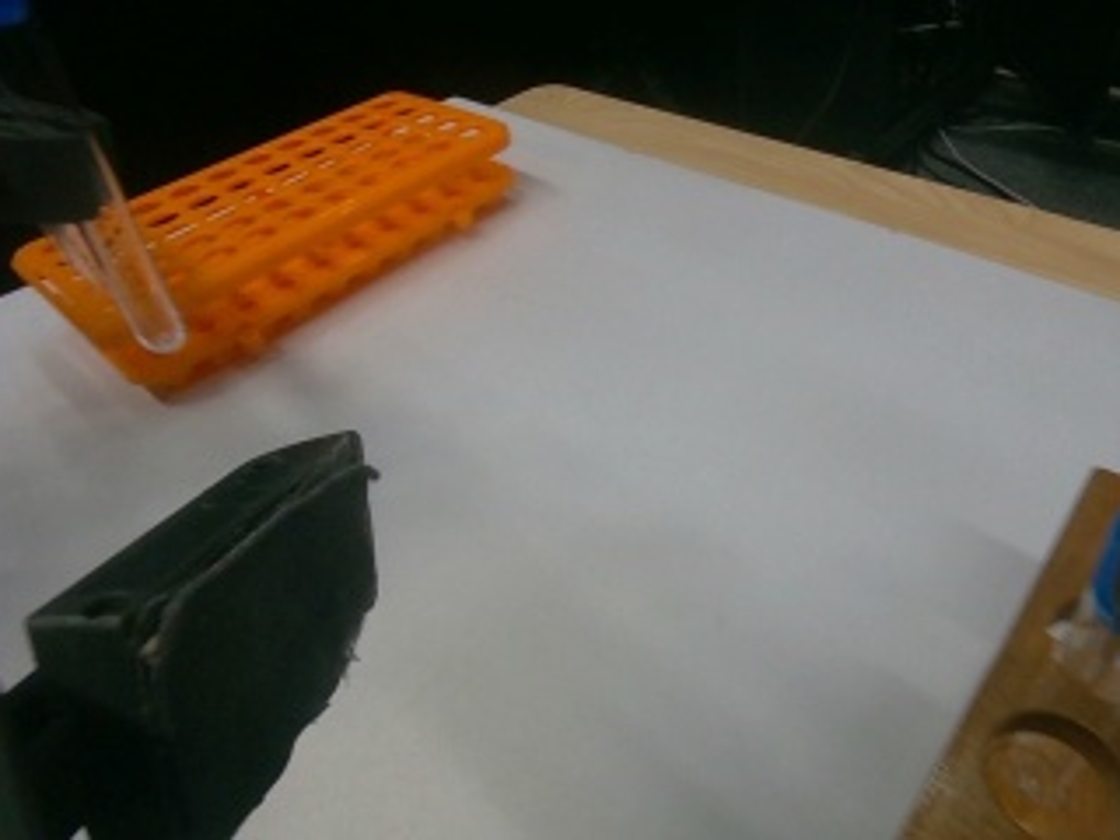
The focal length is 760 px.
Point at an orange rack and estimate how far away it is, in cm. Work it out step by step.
Location: (274, 229)
Edges: (80, 326), (502, 148)
Size in pixels = sqrt((502 - 80)**2 + (326 - 148)**2) = 458 px
Physical size ~ 22.8 cm
Distance = focal length * physical size / size in pixels = 760 * 22.8 / 458 = 37.8 cm
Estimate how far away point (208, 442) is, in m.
0.34
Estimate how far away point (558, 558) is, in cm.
27.5
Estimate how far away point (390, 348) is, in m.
0.38
